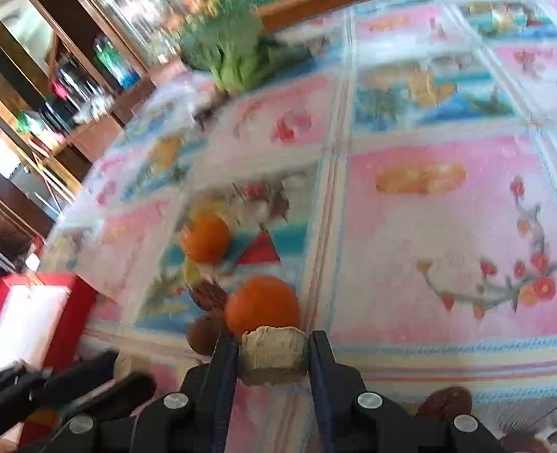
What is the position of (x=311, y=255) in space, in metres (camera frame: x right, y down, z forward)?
(0.017, 0.015, 0.168)

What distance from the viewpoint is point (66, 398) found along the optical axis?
0.410 feet

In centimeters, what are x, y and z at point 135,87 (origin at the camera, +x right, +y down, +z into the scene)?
(-64.2, -65.0, 126.9)

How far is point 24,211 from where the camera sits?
2762 millimetres

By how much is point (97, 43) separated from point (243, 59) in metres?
1.261

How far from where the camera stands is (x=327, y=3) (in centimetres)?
92.0

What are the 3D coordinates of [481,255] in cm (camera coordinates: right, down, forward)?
(9.1, 1.1, 12.3)

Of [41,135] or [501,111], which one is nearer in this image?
[501,111]

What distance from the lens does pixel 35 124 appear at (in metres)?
1.428

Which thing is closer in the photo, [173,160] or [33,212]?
[173,160]

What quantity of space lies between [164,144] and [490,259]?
38.5cm

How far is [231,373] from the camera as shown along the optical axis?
93 millimetres

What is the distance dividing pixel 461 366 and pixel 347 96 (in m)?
0.228

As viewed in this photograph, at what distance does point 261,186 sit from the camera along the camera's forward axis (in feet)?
0.742

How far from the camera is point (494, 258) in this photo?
118 millimetres

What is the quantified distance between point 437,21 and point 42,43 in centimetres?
548.3

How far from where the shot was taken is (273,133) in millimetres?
269

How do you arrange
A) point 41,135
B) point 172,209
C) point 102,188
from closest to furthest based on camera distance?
1. point 172,209
2. point 102,188
3. point 41,135

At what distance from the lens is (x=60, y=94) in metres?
1.432

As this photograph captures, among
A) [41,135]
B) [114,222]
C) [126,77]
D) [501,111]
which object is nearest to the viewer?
[501,111]

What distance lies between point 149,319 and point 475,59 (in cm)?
33.7

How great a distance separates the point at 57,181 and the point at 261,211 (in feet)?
7.076
